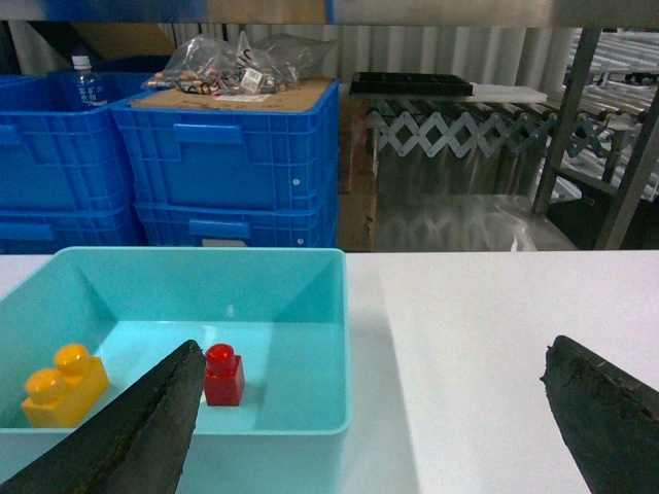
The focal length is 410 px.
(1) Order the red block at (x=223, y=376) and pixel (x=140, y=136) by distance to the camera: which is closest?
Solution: the red block at (x=223, y=376)
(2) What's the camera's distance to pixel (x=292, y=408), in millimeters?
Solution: 388 mm
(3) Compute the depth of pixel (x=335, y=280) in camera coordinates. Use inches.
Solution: 18 in
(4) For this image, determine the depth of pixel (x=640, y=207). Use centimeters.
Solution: 114 cm
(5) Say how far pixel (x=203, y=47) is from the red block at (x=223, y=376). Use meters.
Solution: 0.67 m
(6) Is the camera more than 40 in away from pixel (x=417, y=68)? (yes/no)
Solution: yes
